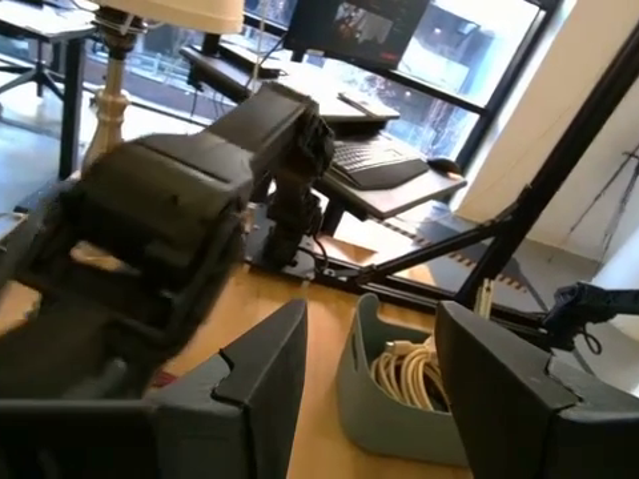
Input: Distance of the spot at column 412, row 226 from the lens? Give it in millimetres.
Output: 3273 millimetres or so.
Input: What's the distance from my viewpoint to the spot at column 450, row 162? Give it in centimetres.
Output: Approximately 143.7 centimetres.
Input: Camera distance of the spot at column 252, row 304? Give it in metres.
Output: The spot at column 252, row 304 sits about 0.681 metres away.
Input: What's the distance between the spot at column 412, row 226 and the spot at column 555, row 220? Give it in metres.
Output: They're about 1.512 metres apart.
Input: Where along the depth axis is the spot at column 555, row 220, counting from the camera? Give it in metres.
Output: 3.799 metres from the camera.
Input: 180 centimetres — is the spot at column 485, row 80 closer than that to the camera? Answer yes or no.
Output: No
